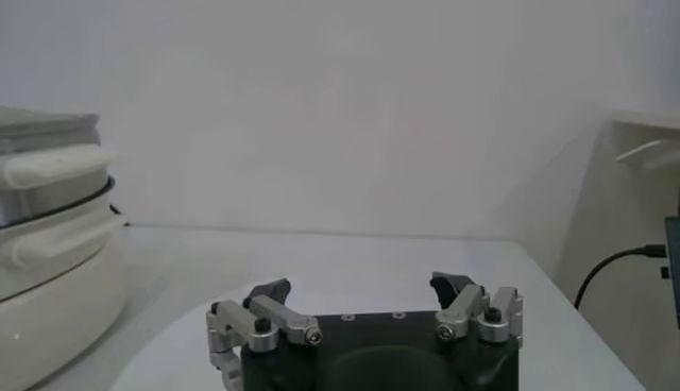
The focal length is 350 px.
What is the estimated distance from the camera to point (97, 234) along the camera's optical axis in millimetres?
312

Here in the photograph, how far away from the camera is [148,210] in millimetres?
670

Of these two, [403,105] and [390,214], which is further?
[390,214]

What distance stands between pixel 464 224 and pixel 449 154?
12.6 centimetres

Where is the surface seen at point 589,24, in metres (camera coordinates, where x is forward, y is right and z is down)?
(0.488, 0.347, -0.249)

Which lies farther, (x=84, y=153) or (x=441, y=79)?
(x=441, y=79)

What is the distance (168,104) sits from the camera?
1.964 feet

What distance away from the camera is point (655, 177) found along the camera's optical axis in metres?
0.485

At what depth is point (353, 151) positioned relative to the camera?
0.586m

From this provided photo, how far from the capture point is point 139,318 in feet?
1.311

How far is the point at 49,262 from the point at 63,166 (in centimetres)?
8.9

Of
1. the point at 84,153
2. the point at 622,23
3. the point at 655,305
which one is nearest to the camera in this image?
the point at 84,153

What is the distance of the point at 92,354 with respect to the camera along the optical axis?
0.342 meters

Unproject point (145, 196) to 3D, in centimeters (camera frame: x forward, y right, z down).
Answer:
(66.1, -37.6, -1.2)

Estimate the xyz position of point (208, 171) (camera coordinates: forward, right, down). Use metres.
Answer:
(0.629, -0.241, -0.055)

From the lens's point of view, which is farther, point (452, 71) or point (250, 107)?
point (250, 107)

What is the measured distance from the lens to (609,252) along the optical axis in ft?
1.888

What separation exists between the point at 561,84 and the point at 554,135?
7.5 centimetres

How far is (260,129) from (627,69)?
561mm

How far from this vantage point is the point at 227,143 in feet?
1.994

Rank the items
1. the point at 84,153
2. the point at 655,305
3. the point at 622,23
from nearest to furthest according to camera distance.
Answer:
the point at 84,153 → the point at 622,23 → the point at 655,305

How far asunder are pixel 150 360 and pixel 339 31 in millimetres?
486

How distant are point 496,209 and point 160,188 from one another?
0.604 metres
